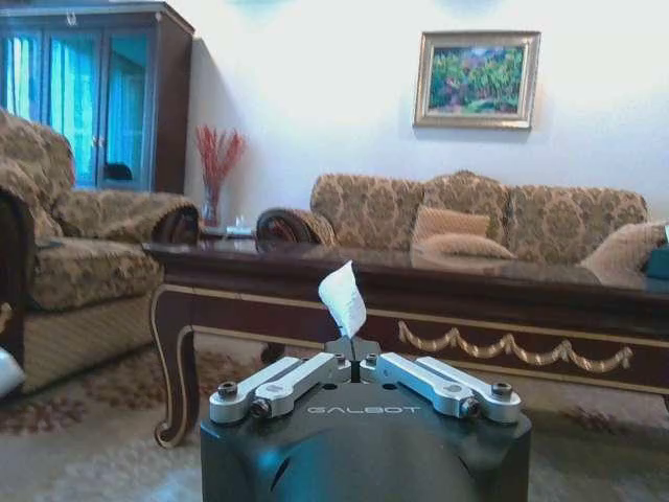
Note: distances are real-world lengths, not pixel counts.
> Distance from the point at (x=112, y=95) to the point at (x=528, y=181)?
3.101 m.
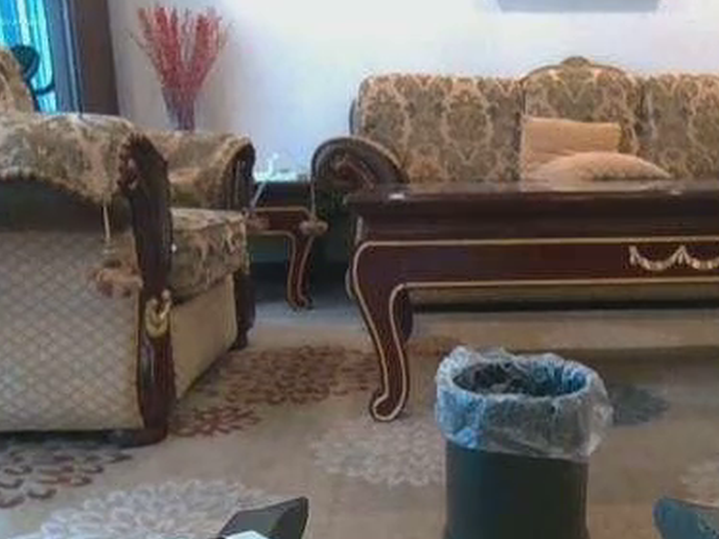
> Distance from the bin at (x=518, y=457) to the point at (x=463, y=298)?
1.852 m.
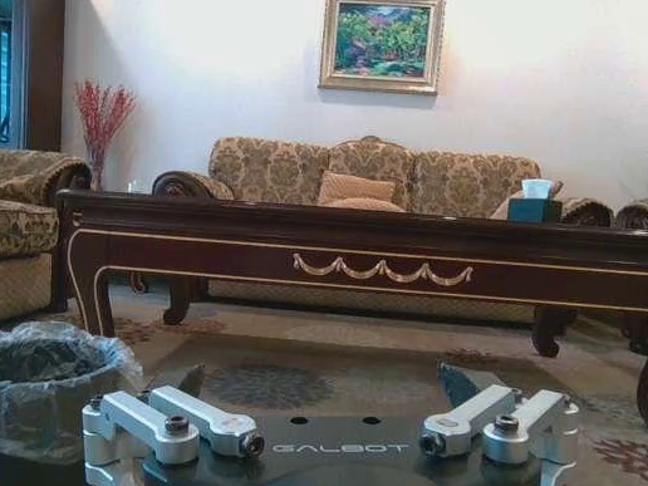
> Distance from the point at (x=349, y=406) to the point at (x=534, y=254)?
0.610 m.
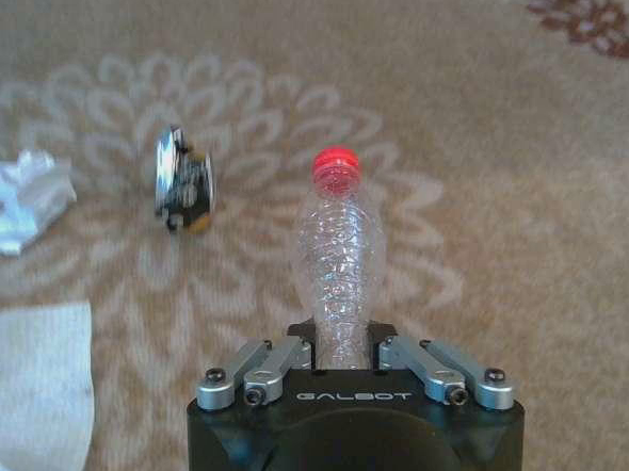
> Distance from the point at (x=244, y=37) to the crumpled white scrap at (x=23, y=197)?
0.307 m.
